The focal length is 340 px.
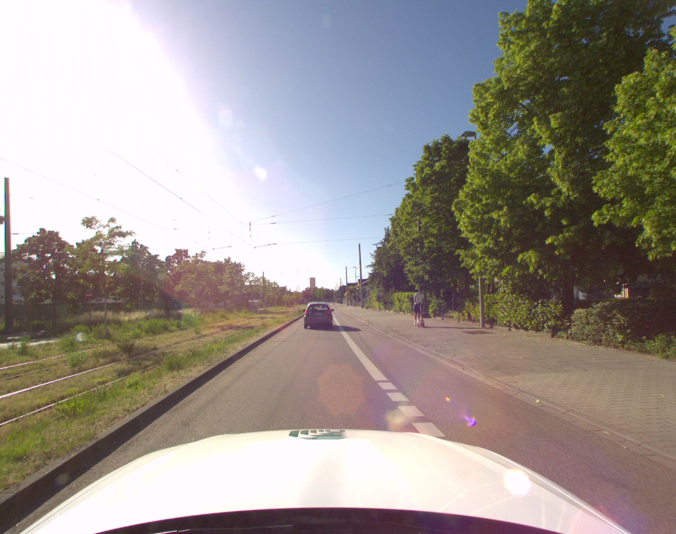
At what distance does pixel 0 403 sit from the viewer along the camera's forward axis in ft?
16.9

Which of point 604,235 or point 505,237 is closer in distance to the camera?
point 604,235

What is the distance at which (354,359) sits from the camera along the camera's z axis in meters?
8.69

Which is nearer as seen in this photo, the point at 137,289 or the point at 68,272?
the point at 68,272

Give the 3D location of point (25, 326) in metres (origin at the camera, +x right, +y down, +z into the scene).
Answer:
(-26.06, 4.84, 26.43)

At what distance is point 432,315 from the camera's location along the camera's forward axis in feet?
76.9

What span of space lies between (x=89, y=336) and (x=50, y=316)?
26.0m

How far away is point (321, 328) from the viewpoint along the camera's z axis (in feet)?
62.5

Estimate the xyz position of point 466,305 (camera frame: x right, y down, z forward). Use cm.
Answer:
(649, 199, 1805)

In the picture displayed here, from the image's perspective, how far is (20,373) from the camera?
804 cm

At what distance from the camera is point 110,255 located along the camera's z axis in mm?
16862

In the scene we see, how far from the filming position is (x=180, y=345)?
1234 centimetres

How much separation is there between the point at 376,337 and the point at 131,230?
13884 mm

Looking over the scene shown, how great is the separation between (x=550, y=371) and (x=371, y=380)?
343cm

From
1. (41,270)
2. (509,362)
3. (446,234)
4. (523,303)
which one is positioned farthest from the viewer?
(41,270)

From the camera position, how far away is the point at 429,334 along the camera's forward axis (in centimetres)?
1344

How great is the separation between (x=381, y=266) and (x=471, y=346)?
30265 millimetres

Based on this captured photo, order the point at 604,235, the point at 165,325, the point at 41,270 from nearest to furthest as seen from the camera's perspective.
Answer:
the point at 604,235 < the point at 165,325 < the point at 41,270

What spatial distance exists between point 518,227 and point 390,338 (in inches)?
233

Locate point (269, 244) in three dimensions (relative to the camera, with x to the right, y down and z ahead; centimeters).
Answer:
(-503, -159, 2487)

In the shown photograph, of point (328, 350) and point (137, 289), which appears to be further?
point (137, 289)

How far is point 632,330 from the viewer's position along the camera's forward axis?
29.0 ft

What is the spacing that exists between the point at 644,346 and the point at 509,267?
3475mm
